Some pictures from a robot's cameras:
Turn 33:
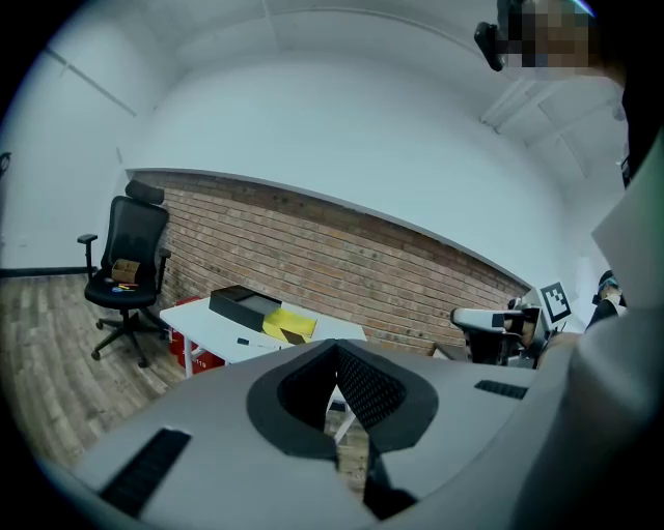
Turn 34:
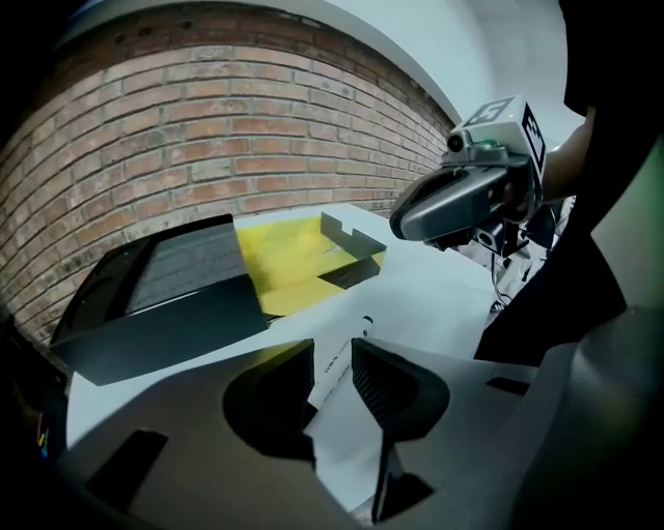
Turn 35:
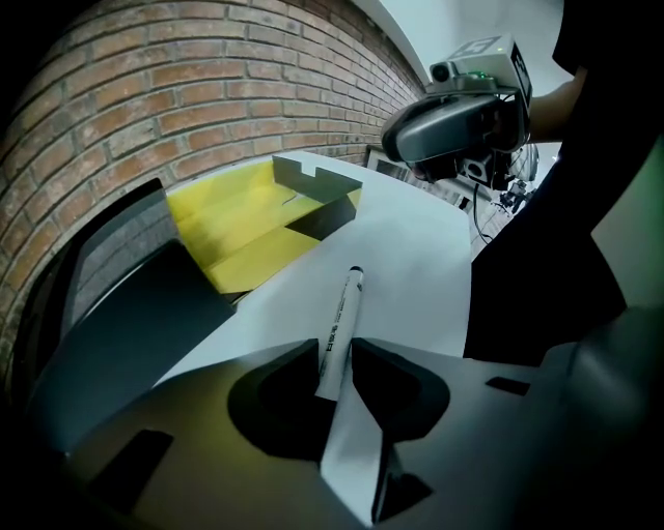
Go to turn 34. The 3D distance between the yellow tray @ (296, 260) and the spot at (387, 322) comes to 18 cm.
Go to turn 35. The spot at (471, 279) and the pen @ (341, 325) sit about 19 cm from each other.
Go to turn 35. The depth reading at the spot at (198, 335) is 9 cm.
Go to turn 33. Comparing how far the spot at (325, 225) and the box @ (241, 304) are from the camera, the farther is the spot at (325, 225).
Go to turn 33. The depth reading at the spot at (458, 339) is 94 cm.
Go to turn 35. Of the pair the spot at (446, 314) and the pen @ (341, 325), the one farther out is the spot at (446, 314).
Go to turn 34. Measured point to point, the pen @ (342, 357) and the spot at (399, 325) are 8 cm apart.
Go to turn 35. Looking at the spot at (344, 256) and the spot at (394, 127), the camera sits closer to the spot at (394, 127).
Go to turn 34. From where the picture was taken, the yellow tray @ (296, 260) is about 27 cm away.
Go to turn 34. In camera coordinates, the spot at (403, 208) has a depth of 11 cm.
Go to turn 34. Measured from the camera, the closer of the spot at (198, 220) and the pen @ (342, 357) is the pen @ (342, 357).
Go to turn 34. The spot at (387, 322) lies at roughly 18 cm from the camera.
